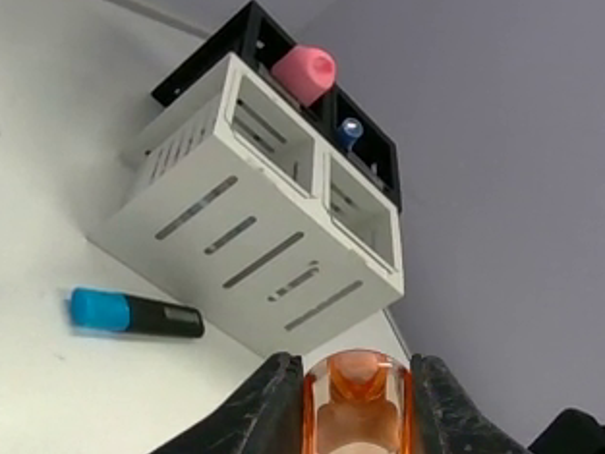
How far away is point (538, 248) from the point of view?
78.2 centimetres

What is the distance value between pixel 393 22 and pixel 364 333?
0.380m

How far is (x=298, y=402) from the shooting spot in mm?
129

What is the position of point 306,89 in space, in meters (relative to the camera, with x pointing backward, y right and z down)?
(-0.607, 0.005, -0.107)

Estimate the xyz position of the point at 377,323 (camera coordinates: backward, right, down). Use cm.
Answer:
(-79.3, 8.1, 10.3)

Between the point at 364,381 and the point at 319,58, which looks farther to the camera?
the point at 319,58

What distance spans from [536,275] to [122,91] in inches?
17.52

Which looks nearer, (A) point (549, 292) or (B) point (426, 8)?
(A) point (549, 292)

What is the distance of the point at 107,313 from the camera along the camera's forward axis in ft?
1.589

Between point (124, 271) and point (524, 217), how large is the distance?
0.441 metres

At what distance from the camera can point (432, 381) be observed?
12.1 cm

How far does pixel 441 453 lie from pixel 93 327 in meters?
0.419

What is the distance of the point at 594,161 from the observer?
0.754 m

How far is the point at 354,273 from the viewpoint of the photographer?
1.783ft

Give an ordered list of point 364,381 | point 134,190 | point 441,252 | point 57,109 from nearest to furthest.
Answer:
point 364,381 → point 134,190 → point 57,109 → point 441,252

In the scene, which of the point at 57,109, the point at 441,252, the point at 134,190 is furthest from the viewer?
the point at 441,252

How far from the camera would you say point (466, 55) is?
84.6cm

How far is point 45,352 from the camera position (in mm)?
450

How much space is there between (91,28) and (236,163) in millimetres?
279

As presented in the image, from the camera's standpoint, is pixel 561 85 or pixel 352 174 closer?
pixel 352 174

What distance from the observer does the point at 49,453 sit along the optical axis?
413 millimetres

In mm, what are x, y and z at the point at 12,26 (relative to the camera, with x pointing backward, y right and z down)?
(-606, -216, -149)
